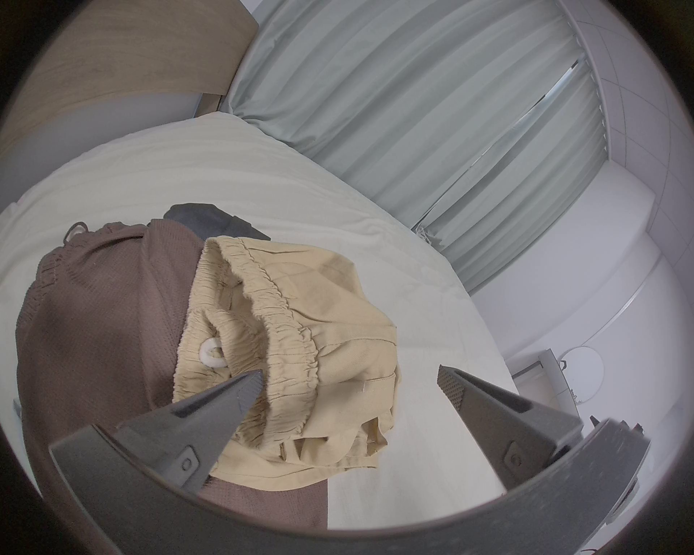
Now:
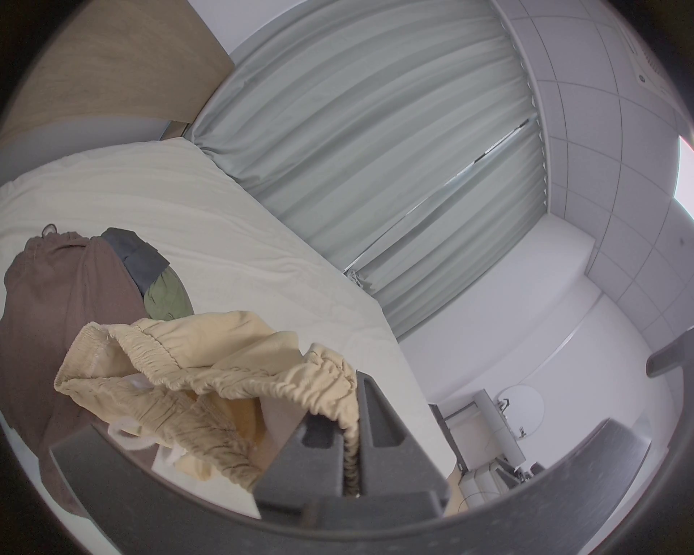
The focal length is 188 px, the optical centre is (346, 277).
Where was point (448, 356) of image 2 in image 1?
[516, 314]
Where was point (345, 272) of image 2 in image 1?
[413, 229]
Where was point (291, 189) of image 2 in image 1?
[351, 145]
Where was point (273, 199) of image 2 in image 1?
[333, 158]
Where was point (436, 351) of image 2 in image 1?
[503, 309]
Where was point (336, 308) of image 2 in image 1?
[423, 269]
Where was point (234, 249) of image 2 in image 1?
[322, 214]
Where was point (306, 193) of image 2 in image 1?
[368, 148]
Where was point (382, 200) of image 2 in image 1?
[449, 147]
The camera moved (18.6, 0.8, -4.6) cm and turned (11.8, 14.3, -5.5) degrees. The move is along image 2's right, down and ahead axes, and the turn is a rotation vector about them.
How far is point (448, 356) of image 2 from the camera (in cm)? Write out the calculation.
Same point in image 1: (516, 314)
Lens distortion: too large to triangulate
Estimated depth: about 189.6 cm
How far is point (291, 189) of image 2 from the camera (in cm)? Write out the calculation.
Same point in image 1: (351, 145)
Lens distortion: too large to triangulate
Estimated depth: about 106.7 cm
